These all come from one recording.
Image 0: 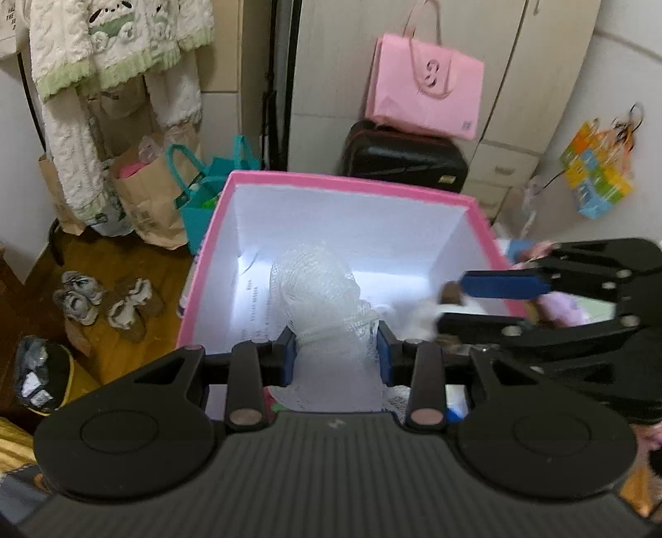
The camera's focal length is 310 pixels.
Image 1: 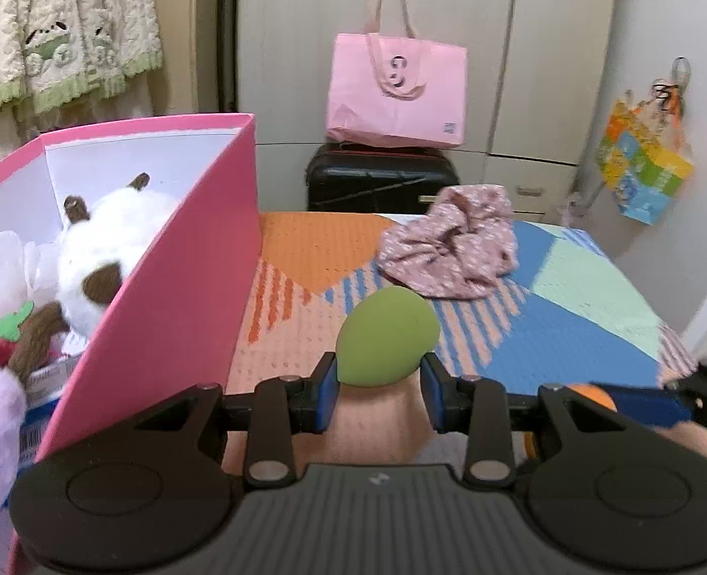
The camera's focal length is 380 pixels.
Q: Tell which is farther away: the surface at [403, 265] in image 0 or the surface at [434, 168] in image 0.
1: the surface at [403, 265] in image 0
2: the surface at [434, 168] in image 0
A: 2
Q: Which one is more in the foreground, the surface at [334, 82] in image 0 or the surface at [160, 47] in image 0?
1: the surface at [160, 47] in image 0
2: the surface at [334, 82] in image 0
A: 1
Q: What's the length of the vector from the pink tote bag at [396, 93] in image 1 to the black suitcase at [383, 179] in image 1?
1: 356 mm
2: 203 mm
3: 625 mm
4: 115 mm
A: 2
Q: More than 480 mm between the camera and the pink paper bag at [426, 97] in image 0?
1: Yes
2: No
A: 1
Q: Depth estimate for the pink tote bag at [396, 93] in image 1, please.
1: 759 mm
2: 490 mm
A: 1
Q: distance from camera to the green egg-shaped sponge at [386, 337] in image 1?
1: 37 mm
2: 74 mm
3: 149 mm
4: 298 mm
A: 3
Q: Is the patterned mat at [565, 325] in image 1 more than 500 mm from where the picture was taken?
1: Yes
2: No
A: 2
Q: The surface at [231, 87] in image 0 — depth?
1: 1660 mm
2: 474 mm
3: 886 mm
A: 3
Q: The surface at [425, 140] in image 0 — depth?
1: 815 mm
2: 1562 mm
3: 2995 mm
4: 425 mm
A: 1
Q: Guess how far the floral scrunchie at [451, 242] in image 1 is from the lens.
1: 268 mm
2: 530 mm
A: 1
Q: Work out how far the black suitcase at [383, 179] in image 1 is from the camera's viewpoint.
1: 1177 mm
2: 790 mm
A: 2
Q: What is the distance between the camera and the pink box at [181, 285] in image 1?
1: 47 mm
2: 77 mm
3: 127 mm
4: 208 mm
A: 3
